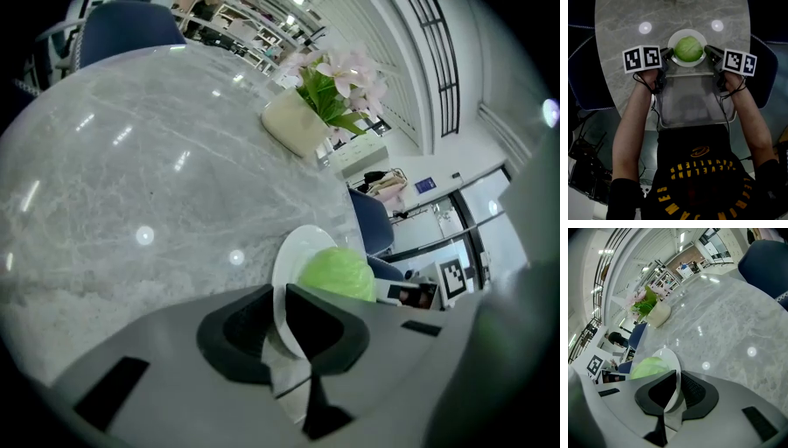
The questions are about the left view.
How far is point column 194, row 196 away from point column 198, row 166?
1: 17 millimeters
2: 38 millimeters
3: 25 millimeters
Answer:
2: 38 millimeters
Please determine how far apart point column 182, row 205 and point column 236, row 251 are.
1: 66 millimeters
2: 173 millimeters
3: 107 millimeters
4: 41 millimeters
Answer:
1: 66 millimeters
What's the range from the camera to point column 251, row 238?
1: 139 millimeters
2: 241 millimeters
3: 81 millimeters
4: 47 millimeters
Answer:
1: 139 millimeters
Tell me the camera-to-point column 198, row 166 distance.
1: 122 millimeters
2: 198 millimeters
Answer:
1: 122 millimeters
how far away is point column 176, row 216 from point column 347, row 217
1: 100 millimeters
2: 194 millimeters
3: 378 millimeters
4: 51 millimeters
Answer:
3: 378 millimeters
